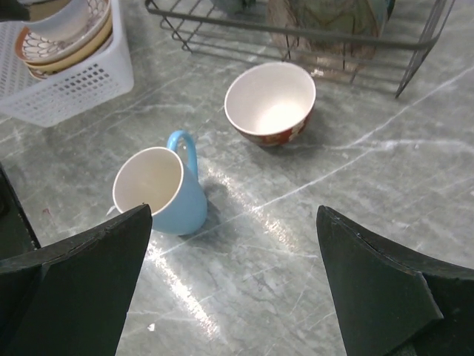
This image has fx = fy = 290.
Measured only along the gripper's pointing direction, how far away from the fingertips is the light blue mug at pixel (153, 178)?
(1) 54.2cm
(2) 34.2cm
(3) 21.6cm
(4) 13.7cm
(4)
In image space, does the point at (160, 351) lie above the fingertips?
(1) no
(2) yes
(1)
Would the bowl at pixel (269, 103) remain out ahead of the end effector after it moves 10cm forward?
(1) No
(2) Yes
(2)
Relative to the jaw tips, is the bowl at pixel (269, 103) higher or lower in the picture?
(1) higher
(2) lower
(1)
